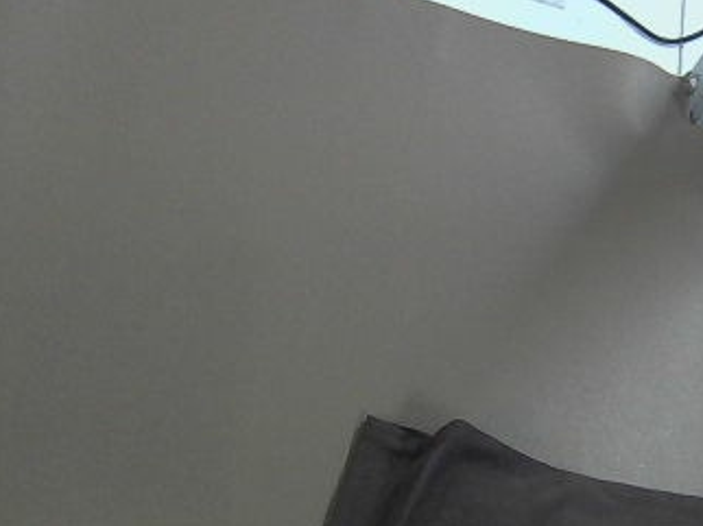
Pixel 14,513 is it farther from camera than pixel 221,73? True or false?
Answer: False
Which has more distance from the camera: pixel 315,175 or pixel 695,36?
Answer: pixel 695,36
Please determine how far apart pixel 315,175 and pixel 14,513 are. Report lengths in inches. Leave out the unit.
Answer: 7.1
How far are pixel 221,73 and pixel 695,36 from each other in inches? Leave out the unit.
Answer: 14.4
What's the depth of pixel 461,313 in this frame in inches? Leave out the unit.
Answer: 16.6
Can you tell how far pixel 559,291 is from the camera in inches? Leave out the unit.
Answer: 17.1
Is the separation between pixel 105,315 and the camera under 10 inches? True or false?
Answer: False
